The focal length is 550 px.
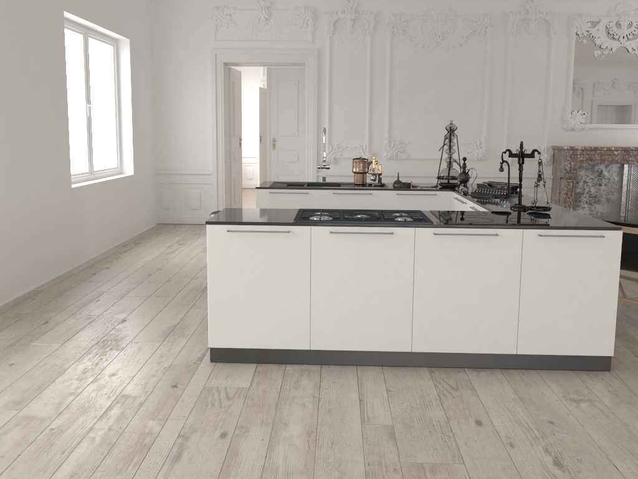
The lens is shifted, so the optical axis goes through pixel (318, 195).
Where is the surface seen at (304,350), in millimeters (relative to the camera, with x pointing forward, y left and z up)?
(3384, 86, -950)

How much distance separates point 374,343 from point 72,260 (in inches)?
148

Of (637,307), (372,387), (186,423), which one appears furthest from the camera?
(637,307)

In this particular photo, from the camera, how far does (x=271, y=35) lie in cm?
801

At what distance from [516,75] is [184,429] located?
6.97 meters

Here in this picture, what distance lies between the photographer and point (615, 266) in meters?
3.25

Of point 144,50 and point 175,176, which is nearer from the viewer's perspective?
point 144,50

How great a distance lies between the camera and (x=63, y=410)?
2.82m

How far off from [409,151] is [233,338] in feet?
17.5

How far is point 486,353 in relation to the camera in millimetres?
3333

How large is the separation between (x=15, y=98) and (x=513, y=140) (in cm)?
640

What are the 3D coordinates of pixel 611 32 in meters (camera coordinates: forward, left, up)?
(7.83, -4.16, 2.31)

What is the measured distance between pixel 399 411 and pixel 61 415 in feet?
5.60

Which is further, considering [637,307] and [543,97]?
[543,97]

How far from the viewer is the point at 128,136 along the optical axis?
290 inches

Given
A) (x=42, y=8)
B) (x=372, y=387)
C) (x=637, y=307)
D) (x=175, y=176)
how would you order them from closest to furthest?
(x=372, y=387) < (x=637, y=307) < (x=42, y=8) < (x=175, y=176)

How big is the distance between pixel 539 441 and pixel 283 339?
151 centimetres

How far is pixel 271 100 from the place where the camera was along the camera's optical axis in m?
8.69

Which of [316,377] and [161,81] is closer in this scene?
[316,377]

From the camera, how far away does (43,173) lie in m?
5.13

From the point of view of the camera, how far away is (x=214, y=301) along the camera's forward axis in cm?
335

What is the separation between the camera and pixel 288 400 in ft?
9.67

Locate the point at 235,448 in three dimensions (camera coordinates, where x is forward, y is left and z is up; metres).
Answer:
(2.50, 0.38, -1.14)
